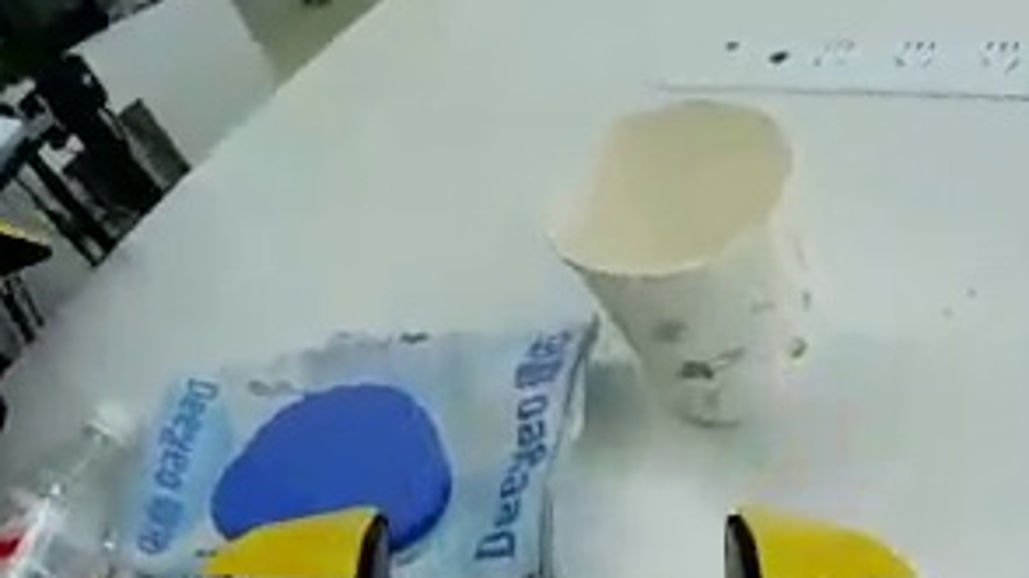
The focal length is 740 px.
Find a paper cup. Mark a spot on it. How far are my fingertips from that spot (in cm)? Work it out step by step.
Where the fingertips would meet: pixel (603, 488), depth ≈ 12.8 cm
Paper cup: pixel (684, 271), depth ≈ 16.4 cm
Forward = object depth − fingertip depth = 16.4 − 12.8 = 3.6 cm
Right of the fingertips ≈ 2.1 cm
Down from the fingertips ≈ -3.6 cm
Straight-line distance = √(forward² + right² + down²) = √(3.6² + 2.1² + (-3.6)²) = 5.5 cm
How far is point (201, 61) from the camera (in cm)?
192.3
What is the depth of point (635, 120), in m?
0.22
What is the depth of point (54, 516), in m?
0.25
